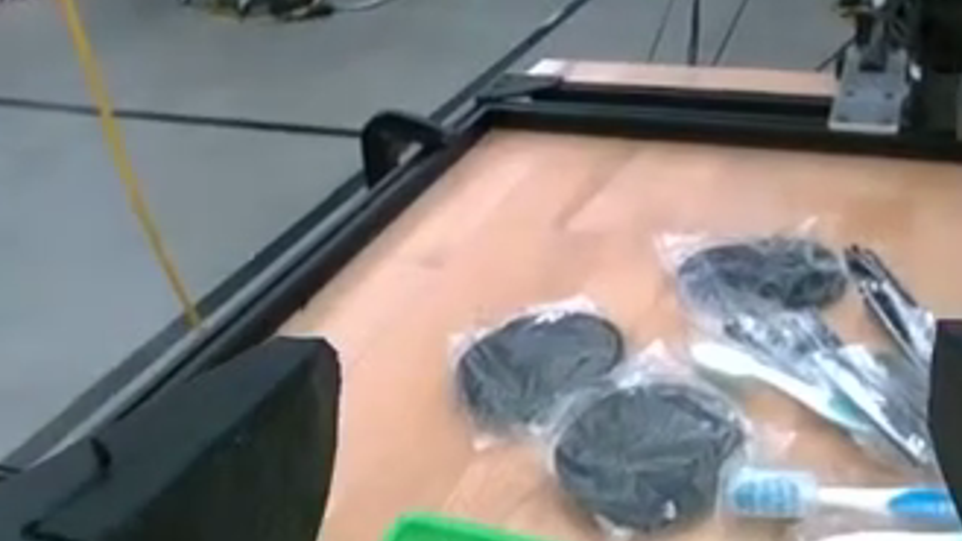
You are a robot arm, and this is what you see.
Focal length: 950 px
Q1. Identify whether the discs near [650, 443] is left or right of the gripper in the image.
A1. Right.

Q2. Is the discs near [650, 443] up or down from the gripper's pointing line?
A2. It's down in the gripper's frame.

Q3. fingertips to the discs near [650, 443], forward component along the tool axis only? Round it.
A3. 10 inches along the approach axis.

